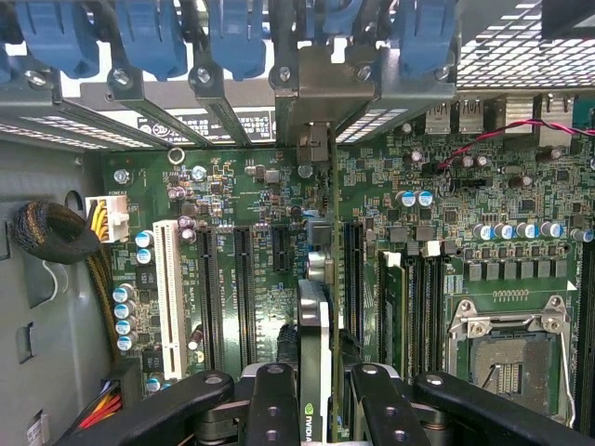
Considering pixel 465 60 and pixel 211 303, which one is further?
pixel 211 303

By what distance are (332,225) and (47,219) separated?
113 millimetres

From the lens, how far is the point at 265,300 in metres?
0.208

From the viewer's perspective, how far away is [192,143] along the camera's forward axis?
189mm

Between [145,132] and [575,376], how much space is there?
278 millimetres

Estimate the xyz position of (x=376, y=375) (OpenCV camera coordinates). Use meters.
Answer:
(0.023, 0.042, 0.102)

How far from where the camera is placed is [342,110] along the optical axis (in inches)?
4.24

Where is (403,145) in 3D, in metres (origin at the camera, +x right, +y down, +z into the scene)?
(0.059, -0.045, 0.203)

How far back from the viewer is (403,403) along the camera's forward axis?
86 mm

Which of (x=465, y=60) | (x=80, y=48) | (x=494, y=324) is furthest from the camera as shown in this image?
(x=494, y=324)

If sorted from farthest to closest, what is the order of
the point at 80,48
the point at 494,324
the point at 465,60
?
the point at 494,324 > the point at 465,60 > the point at 80,48

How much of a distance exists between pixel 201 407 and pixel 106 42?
0.296ft

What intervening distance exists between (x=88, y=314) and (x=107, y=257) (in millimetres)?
31

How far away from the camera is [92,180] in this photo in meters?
0.194

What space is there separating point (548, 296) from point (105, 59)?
24.9cm

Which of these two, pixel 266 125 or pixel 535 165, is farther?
pixel 535 165

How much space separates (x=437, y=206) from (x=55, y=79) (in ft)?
0.606

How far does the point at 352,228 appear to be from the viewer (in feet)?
0.656

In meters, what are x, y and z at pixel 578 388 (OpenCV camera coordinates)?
(0.174, 0.100, 0.223)

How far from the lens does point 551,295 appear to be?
21.7cm

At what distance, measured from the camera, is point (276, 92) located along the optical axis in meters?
0.094

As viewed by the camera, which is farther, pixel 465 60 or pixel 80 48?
pixel 465 60

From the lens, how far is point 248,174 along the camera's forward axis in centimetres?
20.1
